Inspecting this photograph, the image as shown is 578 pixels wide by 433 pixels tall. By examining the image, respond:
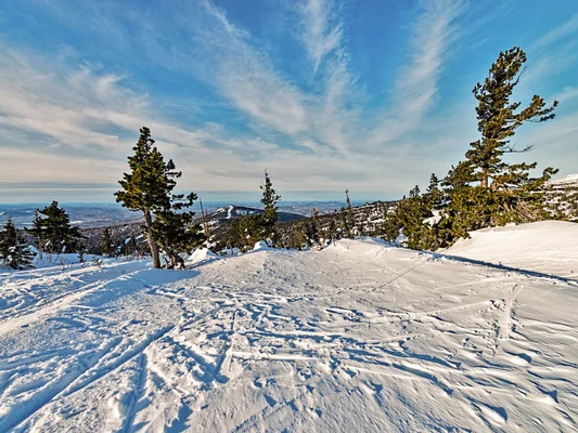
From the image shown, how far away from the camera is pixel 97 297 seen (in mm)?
6971

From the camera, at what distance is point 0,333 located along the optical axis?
481 cm

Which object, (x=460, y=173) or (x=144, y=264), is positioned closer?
(x=144, y=264)

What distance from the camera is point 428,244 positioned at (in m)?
19.0

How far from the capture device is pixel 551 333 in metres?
3.76

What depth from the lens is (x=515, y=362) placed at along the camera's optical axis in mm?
3201

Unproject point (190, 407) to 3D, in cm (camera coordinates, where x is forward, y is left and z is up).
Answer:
(287, 120, -234)

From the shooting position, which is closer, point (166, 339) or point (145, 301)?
point (166, 339)

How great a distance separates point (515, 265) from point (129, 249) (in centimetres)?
7163

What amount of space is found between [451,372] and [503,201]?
1852cm

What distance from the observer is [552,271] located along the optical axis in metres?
7.98

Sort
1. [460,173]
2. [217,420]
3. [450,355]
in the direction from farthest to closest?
1. [460,173]
2. [450,355]
3. [217,420]

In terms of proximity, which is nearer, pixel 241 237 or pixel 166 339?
pixel 166 339

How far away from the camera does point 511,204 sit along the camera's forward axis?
1635cm

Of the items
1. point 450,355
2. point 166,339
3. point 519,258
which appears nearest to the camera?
point 450,355

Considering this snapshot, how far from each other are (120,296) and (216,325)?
4160 millimetres

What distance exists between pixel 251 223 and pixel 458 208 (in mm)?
23171

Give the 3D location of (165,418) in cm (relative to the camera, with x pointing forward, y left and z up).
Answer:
(274, 143, -235)

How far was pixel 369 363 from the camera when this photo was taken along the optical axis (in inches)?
139

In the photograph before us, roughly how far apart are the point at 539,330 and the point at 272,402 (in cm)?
459

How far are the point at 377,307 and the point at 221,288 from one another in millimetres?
5246

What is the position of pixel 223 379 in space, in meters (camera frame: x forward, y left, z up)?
(3.39, 0.93, -2.36)

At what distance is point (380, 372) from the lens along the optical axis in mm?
3288
